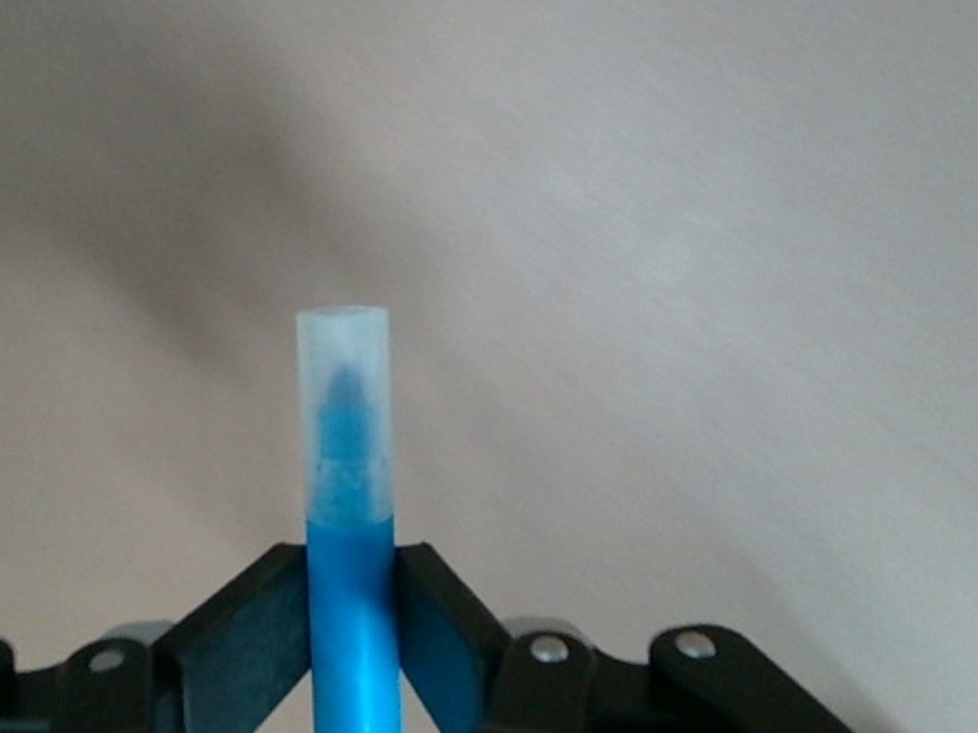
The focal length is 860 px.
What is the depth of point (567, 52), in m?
0.221
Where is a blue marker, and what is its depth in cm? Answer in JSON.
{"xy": [355, 581], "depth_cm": 14.1}
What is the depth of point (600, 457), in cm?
25.6
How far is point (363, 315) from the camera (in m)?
0.145
